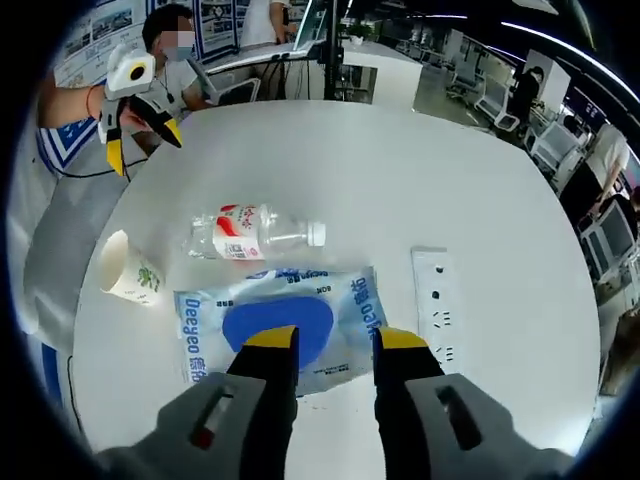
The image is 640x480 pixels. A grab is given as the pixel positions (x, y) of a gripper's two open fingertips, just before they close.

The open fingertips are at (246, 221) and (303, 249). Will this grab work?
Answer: No

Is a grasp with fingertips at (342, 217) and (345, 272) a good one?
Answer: No

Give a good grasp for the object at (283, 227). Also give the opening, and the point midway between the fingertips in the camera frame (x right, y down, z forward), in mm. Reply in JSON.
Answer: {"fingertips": [[269, 265], [272, 210]], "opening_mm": 71, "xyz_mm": [-66, 3, 222]}

